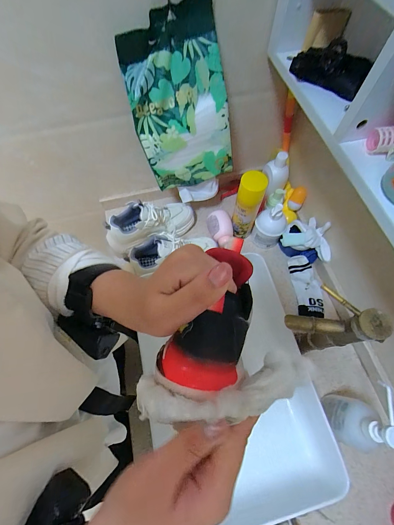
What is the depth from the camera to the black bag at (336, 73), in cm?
39.4
